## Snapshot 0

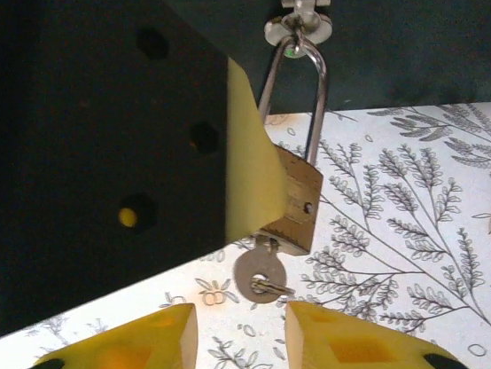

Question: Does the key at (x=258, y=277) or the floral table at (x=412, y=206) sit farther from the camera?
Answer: floral table

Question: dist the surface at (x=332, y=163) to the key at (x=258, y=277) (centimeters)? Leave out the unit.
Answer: 8.8

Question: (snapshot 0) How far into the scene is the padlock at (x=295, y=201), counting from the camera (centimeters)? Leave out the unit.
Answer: 9.8

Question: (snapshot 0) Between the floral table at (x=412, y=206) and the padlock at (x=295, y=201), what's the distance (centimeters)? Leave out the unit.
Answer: 8.5

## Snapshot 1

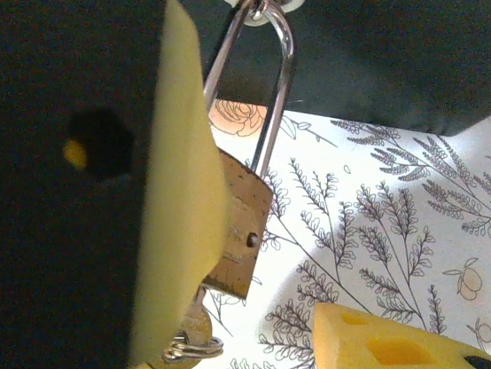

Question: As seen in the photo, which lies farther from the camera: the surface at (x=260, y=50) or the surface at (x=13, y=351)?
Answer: surface at (x=260, y=50)

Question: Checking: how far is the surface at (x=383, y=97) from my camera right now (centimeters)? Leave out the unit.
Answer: 13.8

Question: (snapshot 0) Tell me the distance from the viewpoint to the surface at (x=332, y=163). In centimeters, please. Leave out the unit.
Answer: 16.5

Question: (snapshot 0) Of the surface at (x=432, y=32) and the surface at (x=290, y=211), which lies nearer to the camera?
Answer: surface at (x=290, y=211)

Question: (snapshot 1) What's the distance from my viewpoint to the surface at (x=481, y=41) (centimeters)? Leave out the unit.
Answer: 11.3

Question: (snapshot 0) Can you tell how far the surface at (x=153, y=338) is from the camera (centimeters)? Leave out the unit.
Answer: 7.1

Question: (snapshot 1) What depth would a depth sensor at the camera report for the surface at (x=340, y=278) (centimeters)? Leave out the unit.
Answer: 12.9

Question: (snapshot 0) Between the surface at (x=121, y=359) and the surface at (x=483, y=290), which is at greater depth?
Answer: surface at (x=483, y=290)

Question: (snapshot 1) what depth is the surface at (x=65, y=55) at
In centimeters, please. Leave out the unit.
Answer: 2.3

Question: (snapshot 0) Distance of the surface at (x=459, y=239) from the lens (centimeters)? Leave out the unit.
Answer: 15.2

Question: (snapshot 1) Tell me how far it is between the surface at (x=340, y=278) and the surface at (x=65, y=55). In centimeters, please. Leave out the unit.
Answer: 12.5

